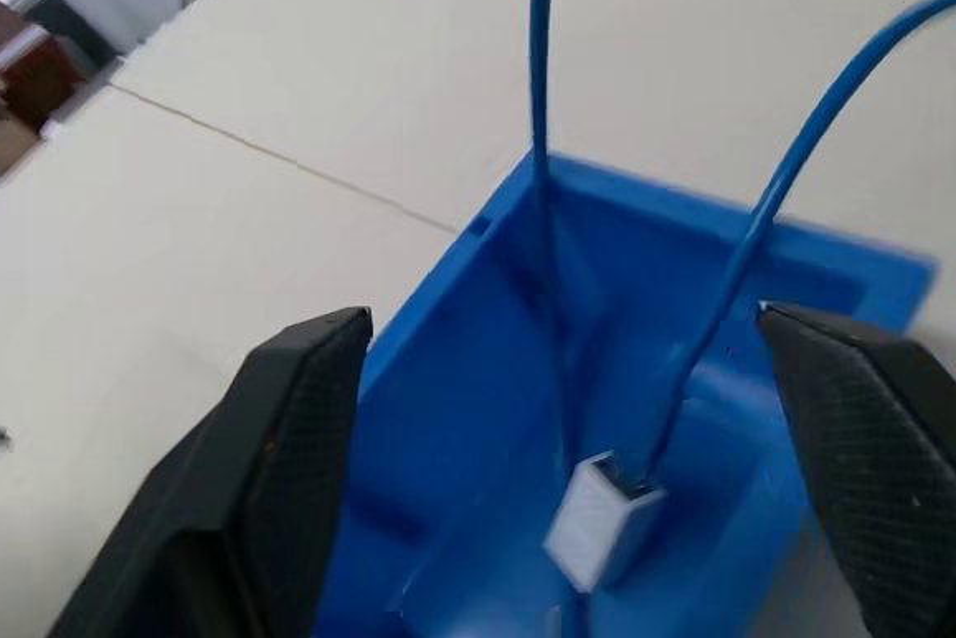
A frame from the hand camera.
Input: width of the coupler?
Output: In reality, the coupler is 2.4 centimetres wide.
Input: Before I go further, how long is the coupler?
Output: The longest visible dimension of the coupler is 3.5 centimetres.
